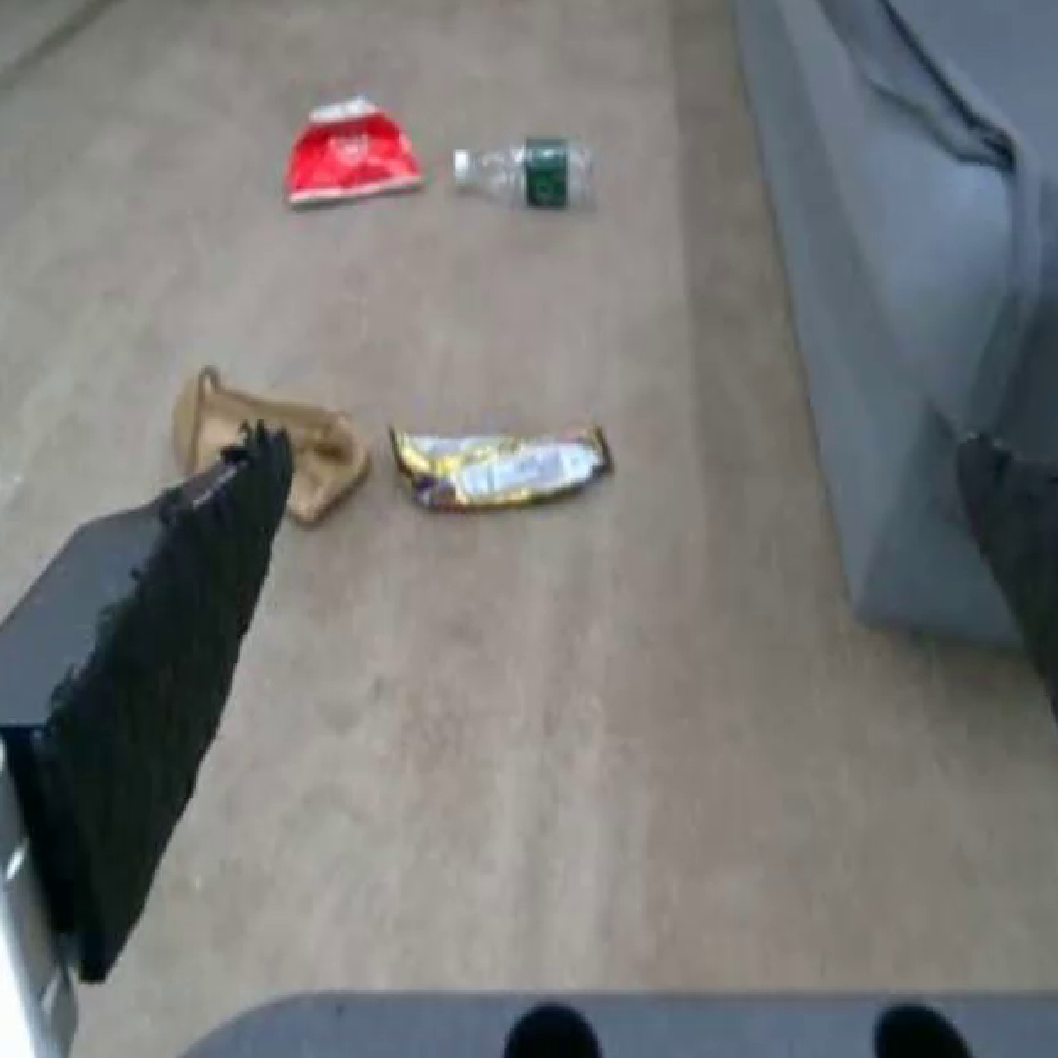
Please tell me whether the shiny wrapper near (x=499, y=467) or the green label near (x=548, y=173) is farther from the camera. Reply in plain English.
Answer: When the shiny wrapper near (x=499, y=467) and the green label near (x=548, y=173) are compared by camera distance, the farther is the green label.
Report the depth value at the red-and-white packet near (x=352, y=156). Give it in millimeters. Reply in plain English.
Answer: The red-and-white packet near (x=352, y=156) has a depth from the camera of 1037 millimeters.
